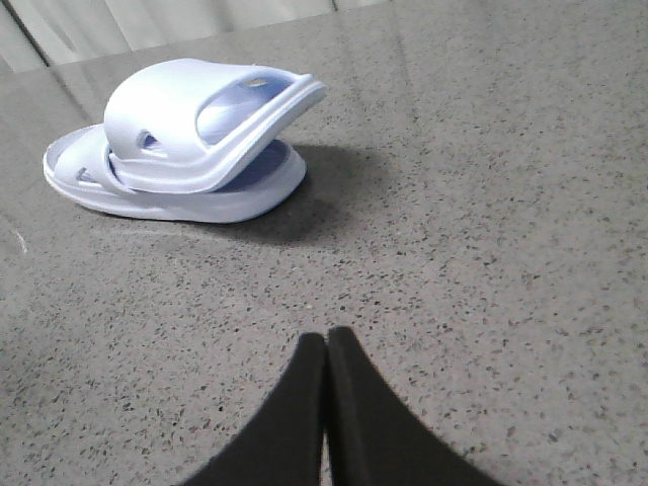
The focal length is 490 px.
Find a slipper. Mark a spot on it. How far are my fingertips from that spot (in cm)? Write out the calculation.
Where the fingertips would meet: pixel (330, 367), depth ~ 11.7 cm
Slipper: pixel (185, 147), depth ~ 26.9 cm
Forward = object depth - fingertip depth = 26.9 - 11.7 = 15.2 cm
Right of the fingertips ~ -7.7 cm
Down from the fingertips ~ -7.8 cm
Total distance = sqrt(forward**2 + right**2 + down**2) = sqrt(15.2**2 + (-7.7)**2 + (-7.8)**2) = 18.7 cm
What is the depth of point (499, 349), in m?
0.203
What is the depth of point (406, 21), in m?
0.512
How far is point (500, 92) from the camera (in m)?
0.350
